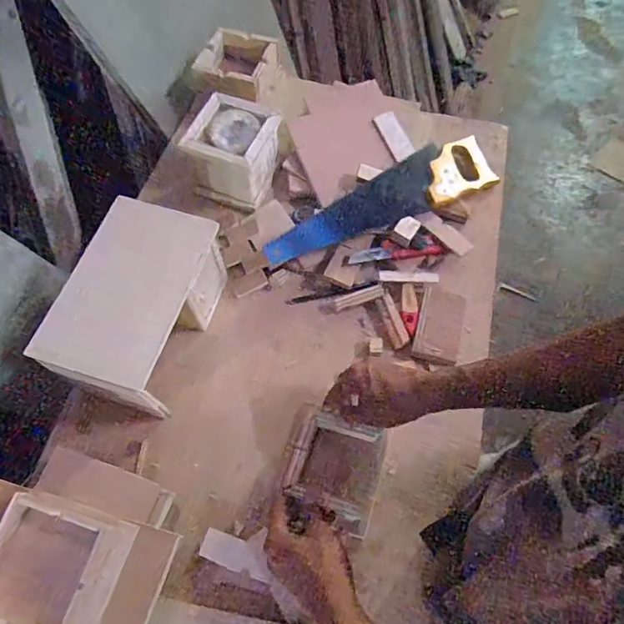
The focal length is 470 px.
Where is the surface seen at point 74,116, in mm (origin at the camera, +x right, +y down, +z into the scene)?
(-379, -312, 757)

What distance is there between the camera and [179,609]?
1.636 ft

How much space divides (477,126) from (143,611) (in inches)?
32.75

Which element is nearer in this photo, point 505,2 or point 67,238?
point 67,238

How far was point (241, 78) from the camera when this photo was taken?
747 millimetres

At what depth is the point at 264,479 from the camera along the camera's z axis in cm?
57.8

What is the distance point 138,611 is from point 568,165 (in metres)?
1.966

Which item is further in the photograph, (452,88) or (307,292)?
(452,88)

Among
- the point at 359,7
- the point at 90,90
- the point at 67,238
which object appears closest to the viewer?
the point at 90,90

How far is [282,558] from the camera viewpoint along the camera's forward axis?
1.506 feet

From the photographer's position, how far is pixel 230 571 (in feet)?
1.719

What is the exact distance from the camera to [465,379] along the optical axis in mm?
459

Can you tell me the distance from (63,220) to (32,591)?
0.581 m

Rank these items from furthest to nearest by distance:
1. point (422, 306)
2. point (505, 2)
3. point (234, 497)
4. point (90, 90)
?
1. point (505, 2)
2. point (90, 90)
3. point (422, 306)
4. point (234, 497)

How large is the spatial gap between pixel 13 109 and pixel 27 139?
44 millimetres

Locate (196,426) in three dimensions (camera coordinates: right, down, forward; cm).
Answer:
(-14.7, 14.6, 60.4)

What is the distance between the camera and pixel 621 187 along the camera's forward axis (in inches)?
72.25

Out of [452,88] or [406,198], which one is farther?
[452,88]

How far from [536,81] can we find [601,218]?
2.304 feet

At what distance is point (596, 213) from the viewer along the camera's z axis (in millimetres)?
1754

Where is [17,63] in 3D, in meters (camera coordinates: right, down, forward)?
(-0.431, -0.363, 0.694)

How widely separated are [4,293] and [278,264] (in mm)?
396

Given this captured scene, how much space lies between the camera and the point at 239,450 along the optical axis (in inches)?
23.44
